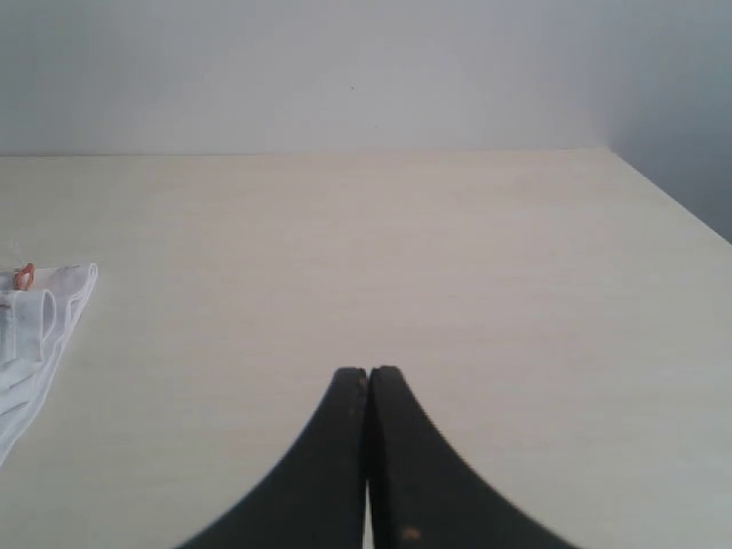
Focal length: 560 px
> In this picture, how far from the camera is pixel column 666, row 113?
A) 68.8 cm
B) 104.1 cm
A
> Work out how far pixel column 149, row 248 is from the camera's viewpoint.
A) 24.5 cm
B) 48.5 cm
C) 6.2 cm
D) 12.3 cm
B
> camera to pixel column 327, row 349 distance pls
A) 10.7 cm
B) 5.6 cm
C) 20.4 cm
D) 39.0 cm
D
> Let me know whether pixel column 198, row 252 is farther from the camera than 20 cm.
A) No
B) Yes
B
